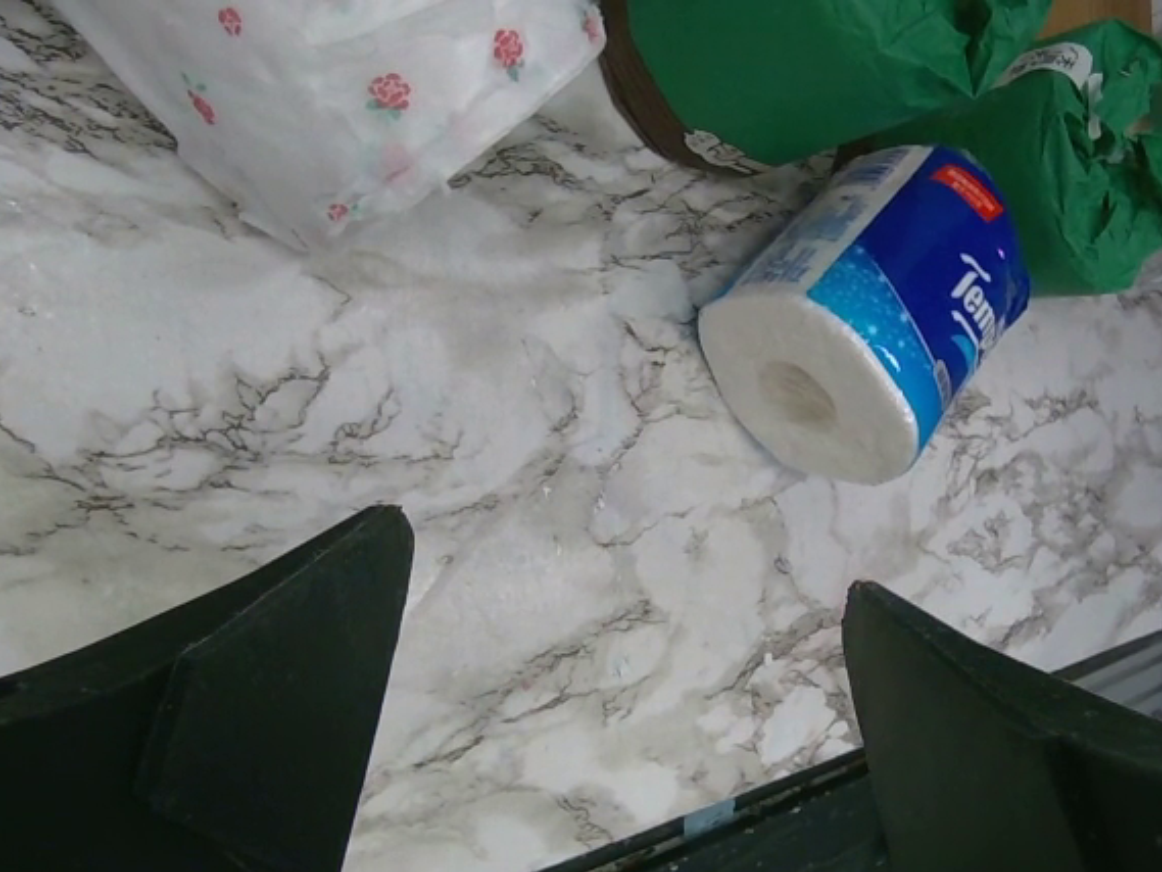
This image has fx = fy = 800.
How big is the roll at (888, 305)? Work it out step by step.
Real size ≈ 14.5 cm
Edges: (758, 437), (998, 194)
Size in the image = sqrt((998 - 758)^2 + (437 - 194)^2) = 342 px
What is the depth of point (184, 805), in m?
0.078
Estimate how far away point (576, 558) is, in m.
0.354
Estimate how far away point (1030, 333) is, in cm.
53.8
